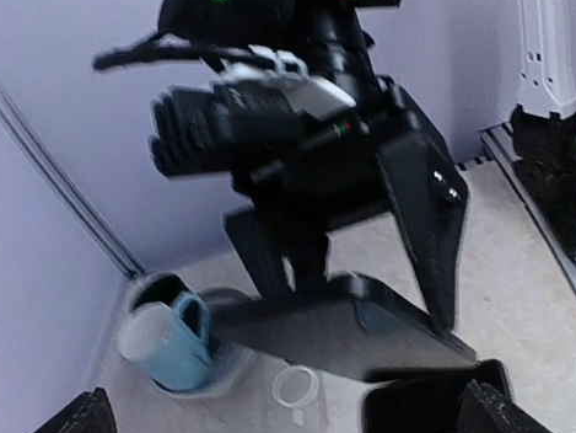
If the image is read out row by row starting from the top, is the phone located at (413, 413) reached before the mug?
No
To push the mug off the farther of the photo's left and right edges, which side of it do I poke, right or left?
Left
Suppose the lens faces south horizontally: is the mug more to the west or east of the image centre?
East
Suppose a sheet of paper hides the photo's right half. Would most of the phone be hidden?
Yes
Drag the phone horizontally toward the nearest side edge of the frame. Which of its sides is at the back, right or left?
Left
